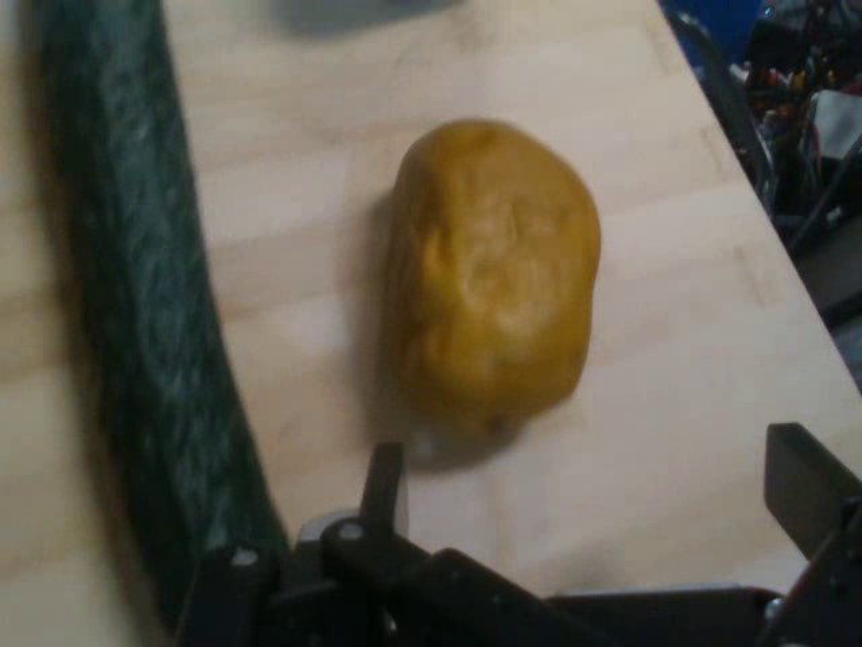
<question>Suppose the image were accidentally flipped horizontally. Would the potato then show up to the left or right of the cucumber?
[A] left [B] right</question>
<answer>A</answer>
<question>Which would survive longer if the image were gradually cropped from the left: the cucumber or the potato?
[A] the potato [B] the cucumber</question>
<answer>A</answer>
